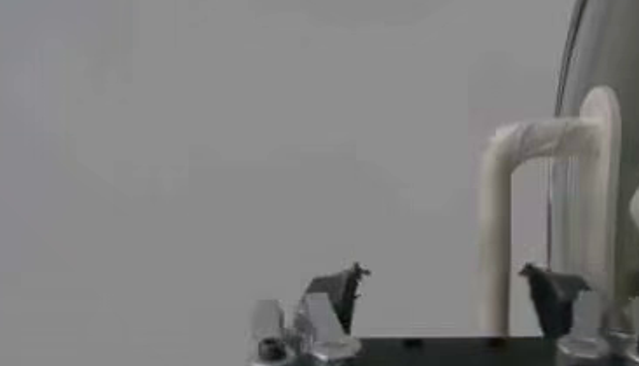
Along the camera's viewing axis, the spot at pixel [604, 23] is 9.8 inches out.
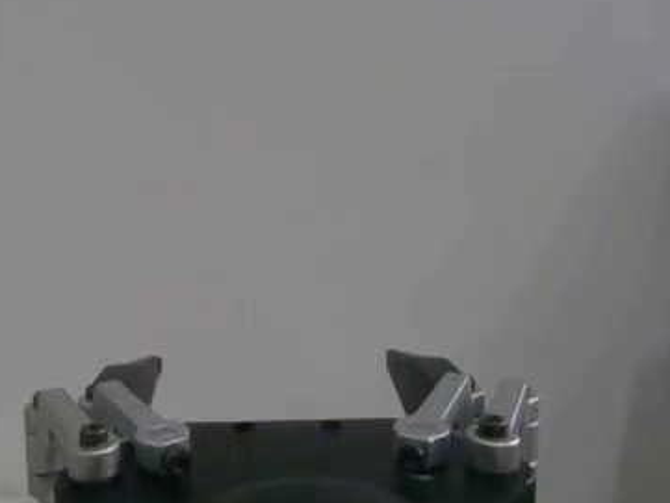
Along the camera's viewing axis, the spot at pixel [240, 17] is 19.6 inches out.
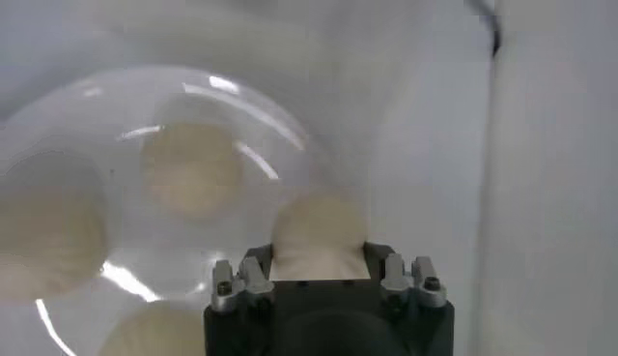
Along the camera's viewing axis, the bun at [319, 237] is 9.3 inches out.
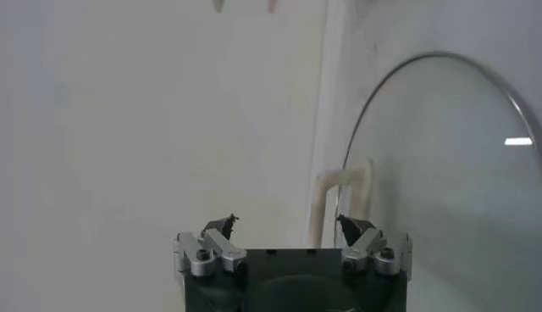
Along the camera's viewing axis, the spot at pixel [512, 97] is 5.6 inches out.
